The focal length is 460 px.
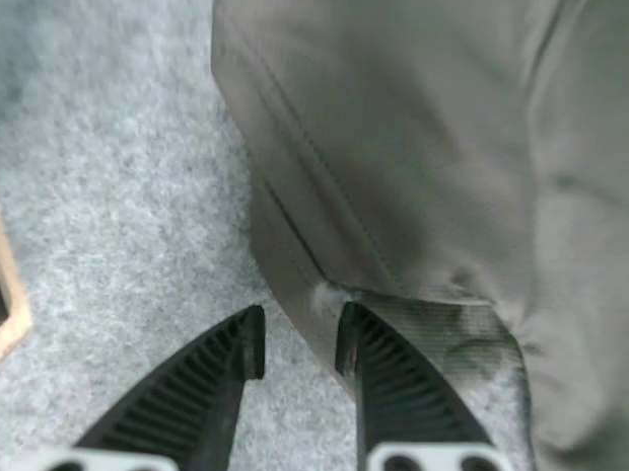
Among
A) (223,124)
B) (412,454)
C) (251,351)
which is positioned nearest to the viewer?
(412,454)

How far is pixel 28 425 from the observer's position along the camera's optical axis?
0.454 ft

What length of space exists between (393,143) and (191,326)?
0.280ft

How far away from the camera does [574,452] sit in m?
0.15

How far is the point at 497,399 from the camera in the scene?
0.15 m

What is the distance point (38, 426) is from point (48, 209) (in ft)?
0.22

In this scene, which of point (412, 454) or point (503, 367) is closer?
point (412, 454)

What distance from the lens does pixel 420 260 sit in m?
0.14

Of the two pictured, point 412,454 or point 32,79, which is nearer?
point 412,454

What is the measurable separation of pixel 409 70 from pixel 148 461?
125 millimetres

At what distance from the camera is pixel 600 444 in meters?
0.15

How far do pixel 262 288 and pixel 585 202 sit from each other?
0.360 ft

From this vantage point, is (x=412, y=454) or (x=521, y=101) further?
(x=521, y=101)

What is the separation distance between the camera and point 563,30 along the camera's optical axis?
15.2 cm

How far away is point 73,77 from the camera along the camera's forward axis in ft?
0.45

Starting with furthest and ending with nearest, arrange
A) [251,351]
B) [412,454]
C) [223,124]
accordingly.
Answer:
[223,124] → [251,351] → [412,454]

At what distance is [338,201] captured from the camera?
140mm

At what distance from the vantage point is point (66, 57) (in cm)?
13.7

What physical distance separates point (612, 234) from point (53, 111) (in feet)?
0.59

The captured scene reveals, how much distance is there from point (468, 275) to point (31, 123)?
0.463 ft

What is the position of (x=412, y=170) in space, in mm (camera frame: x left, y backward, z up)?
(-31, -144, 20)

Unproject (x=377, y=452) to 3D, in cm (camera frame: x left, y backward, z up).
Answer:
(-1.1, -7.9, -3.7)

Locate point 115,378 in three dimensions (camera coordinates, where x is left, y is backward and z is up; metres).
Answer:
(0.061, -0.142, -0.044)
